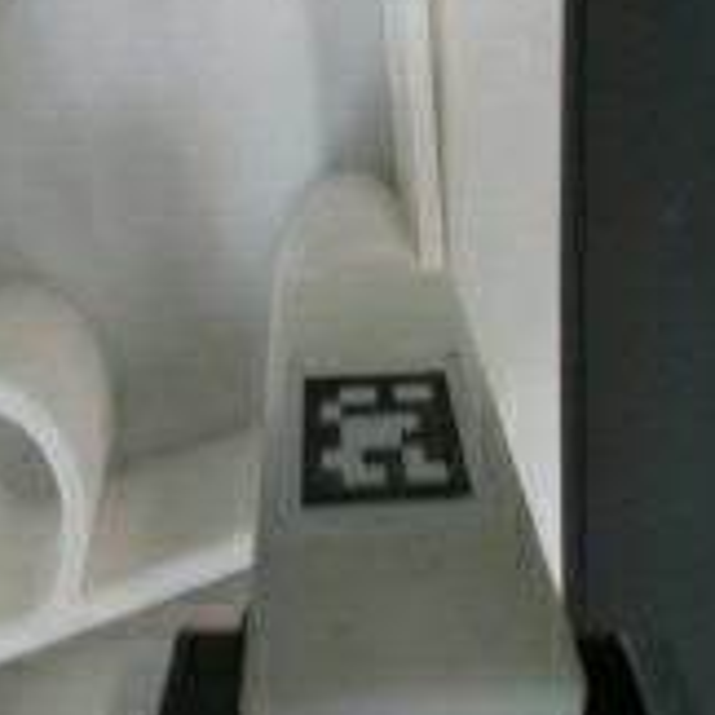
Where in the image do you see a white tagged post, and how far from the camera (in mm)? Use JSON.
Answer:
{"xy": [386, 359], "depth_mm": 93}

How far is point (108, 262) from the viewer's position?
14.5 cm

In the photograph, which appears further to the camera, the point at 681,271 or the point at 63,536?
the point at 681,271

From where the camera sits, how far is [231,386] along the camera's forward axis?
0.155 meters

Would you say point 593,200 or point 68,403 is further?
point 593,200

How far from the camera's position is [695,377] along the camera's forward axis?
0.175 meters

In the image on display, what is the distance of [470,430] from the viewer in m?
0.085

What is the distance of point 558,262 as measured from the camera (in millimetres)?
129

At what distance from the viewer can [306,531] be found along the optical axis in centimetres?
7.6

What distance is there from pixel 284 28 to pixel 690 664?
0.486 ft

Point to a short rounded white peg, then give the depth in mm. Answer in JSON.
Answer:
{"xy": [2, 470], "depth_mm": 145}

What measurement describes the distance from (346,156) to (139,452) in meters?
0.059

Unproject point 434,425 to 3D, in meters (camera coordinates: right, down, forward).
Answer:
(0.009, 0.005, 0.085)

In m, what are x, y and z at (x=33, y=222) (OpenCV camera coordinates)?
(-0.066, -0.015, 0.141)

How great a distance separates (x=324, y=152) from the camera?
146mm

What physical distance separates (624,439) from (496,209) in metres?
0.071

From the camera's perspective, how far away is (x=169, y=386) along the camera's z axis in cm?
15.3

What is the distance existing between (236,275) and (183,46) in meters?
0.029

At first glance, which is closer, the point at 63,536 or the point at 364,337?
the point at 364,337
